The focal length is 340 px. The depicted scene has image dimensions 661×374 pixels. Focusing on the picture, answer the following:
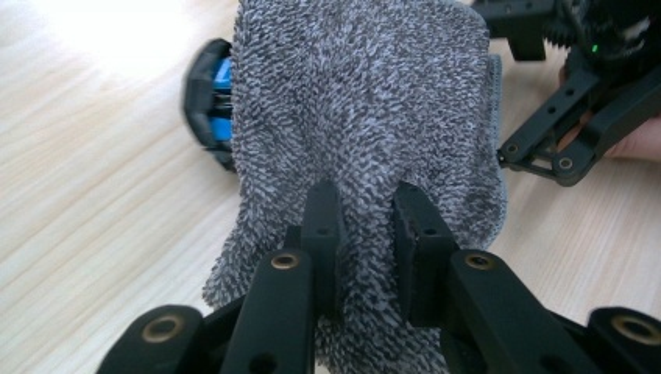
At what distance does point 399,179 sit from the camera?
0.323 ft

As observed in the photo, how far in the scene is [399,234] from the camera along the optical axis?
86 mm

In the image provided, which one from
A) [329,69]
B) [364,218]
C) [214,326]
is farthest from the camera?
[329,69]

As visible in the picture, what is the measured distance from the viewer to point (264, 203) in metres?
0.111

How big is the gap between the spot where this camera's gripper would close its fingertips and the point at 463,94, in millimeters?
53

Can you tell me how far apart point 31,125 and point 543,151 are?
26.7 cm

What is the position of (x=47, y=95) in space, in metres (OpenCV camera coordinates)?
(-0.163, -0.053, 0.193)

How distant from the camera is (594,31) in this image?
0.149 meters

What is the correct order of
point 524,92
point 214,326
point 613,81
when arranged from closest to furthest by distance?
1. point 214,326
2. point 613,81
3. point 524,92

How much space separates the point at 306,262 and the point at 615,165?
9.57 inches

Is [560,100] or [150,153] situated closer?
[560,100]

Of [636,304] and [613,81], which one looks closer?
[613,81]

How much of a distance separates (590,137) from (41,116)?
277 millimetres

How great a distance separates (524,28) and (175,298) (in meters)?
0.226

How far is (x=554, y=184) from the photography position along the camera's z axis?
0.208 m

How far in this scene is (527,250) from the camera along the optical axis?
0.188 meters

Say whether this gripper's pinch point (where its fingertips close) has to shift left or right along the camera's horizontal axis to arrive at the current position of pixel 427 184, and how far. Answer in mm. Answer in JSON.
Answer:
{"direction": "right", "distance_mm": 20}

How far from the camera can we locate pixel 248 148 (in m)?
0.115

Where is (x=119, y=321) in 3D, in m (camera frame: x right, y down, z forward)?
(-0.096, 0.061, 0.152)

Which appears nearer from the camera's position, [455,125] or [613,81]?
[455,125]

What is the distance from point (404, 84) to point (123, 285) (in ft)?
0.504

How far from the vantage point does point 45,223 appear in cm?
16.6

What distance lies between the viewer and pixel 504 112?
227mm

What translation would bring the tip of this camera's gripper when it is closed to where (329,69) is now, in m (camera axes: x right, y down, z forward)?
(-0.010, -0.047, 0.000)

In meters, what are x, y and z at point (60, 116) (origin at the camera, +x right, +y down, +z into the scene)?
(-0.153, -0.040, 0.189)

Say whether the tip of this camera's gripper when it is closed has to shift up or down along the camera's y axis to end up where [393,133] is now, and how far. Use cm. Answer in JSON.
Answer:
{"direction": "up", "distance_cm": 2.4}
